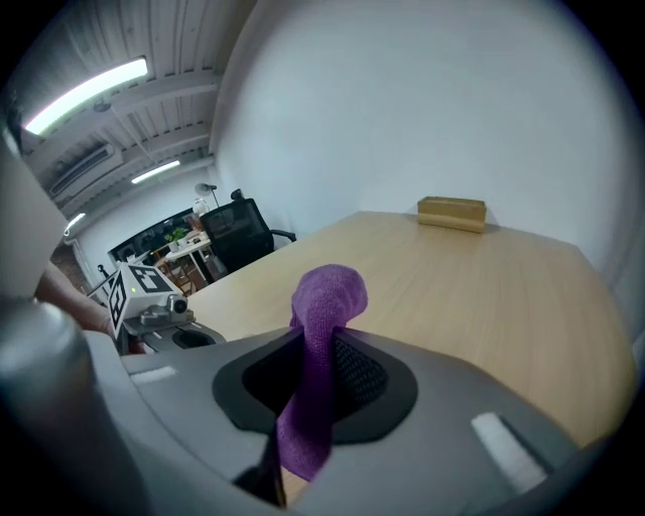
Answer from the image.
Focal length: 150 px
### checking depth order, the purple cloth at pixel (325, 302) or the spot at (361, 148) nearer the camera?
purple cloth at pixel (325, 302)

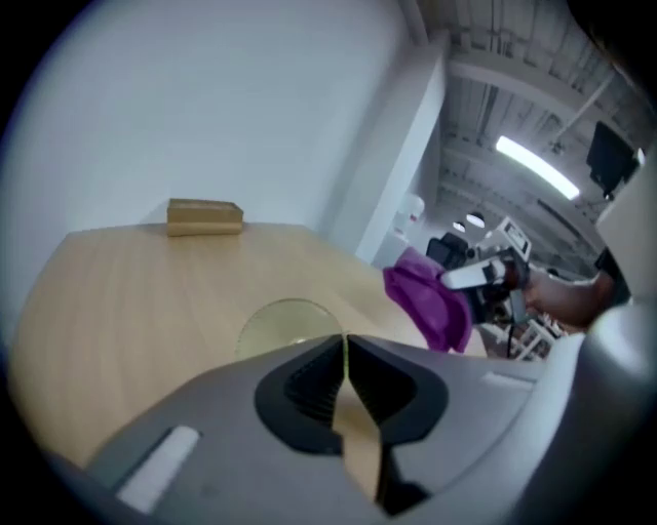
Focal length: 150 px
### checking depth order, the cloth at pixel (426, 303) or the spot at (385, 184) nearer the camera?
cloth at pixel (426, 303)

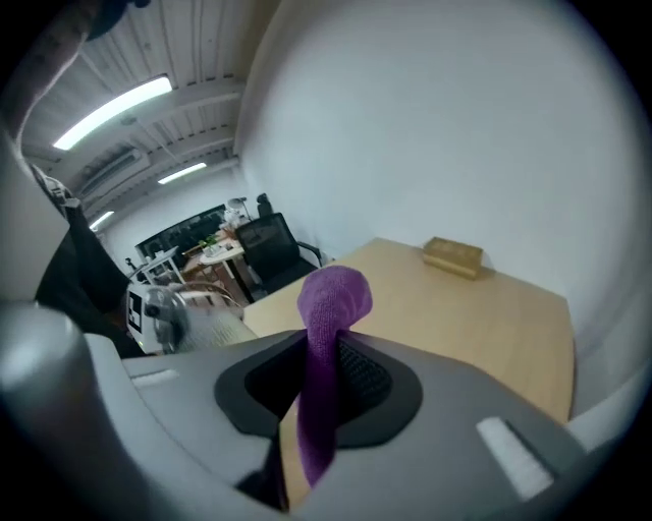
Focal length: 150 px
### checking depth order, the cloth at pixel (331, 304) or the spot at (297, 238) nearer the camera?
cloth at pixel (331, 304)

